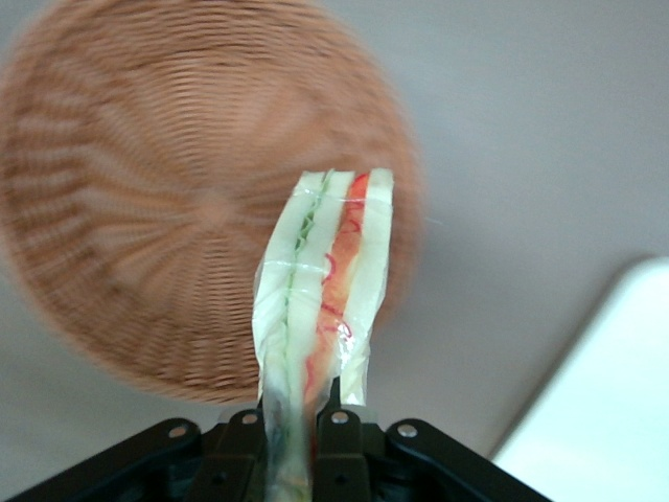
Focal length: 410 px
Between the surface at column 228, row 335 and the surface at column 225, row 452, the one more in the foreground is the surface at column 225, row 452.
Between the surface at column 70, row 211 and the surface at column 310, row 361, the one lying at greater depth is the surface at column 70, row 211.
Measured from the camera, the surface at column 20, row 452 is 403 millimeters away.
